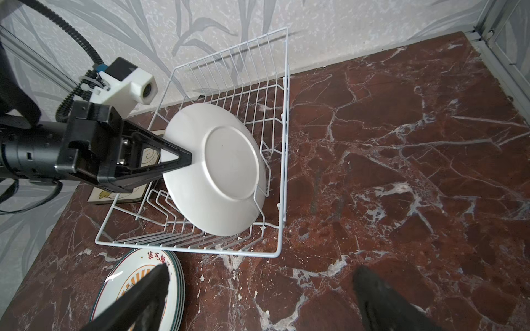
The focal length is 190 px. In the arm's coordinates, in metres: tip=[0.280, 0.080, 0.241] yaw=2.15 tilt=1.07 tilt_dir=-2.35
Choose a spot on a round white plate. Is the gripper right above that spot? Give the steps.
Round white plate: pixel (210, 187)
Where the gripper would land: (313, 286)
Error right in the picture ≈ -0.106 m
Error up in the picture ≈ 0.107 m
Picture right, in the arm's axes = (cos(yaw), sin(yaw)) = (cos(2.15), sin(2.15)) = (-0.547, 0.837)
Picture up, in the arm's axes = (-sin(yaw), cos(yaw)) = (-0.837, -0.547)
Move = error right × picture right + error up × picture up = -0.106 × (-0.547, 0.837) + 0.107 × (-0.837, -0.547) = (-0.032, -0.147) m
New position = tip + move = (0.280, 0.080) + (-0.032, -0.147) = (0.248, -0.067) m
Distance to move = √((-0.032)² + (-0.147)²) = 0.150 m
Lined up (within 0.02 m)? 0.150 ≥ 0.02, so no
